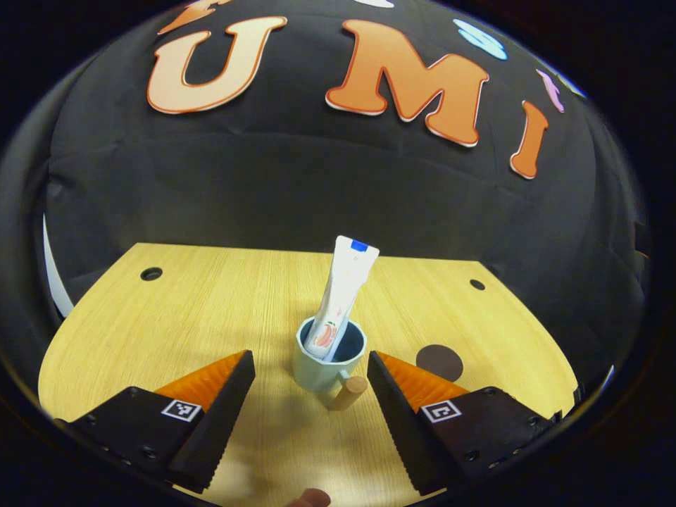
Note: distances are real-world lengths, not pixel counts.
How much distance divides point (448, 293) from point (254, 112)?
60.6 cm

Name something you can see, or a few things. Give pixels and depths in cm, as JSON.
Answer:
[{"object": "cup", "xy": [323, 366], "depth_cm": 19.0}, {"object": "counter", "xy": [200, 310], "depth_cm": 31.3}, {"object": "coaster", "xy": [439, 361], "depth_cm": 29.3}, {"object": "toothpaste", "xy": [344, 289], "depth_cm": 20.8}]

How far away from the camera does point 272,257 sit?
0.52 metres

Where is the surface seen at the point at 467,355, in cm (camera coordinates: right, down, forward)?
(23.2, 19.6, 30.5)

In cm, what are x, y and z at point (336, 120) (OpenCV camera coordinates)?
(0.5, -30.4, 38.3)

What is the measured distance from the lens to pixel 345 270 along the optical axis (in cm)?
21.1

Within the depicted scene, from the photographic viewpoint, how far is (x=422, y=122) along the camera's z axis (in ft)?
1.31

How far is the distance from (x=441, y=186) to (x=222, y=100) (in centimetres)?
55.3

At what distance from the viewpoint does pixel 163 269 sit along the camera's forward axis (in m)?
0.39

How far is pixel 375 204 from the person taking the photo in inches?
20.26

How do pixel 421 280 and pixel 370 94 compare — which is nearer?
pixel 370 94

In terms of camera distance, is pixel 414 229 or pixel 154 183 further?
pixel 414 229

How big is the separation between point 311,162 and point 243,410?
0.49 m

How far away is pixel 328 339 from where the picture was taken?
207mm

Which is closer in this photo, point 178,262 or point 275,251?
point 178,262

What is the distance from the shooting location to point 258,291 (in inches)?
15.44

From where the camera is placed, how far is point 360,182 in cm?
47.6

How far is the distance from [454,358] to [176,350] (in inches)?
16.95
